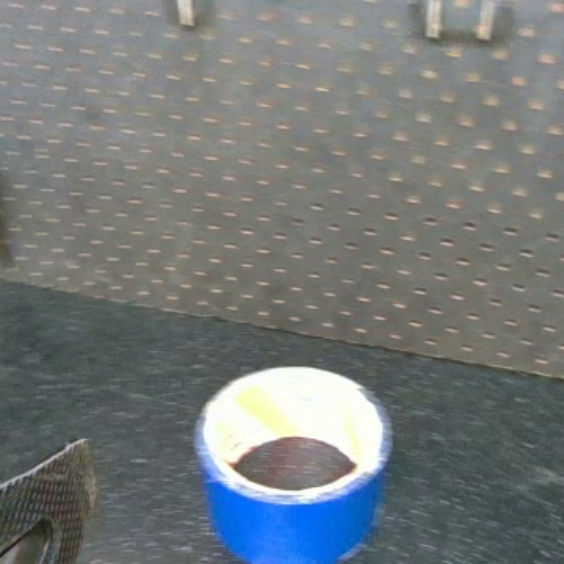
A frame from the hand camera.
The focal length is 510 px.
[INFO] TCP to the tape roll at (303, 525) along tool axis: 7.4 centimeters.
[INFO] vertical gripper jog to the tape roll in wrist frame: Down: 12.3 centimeters.
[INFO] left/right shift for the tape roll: Left: 1.5 centimeters.
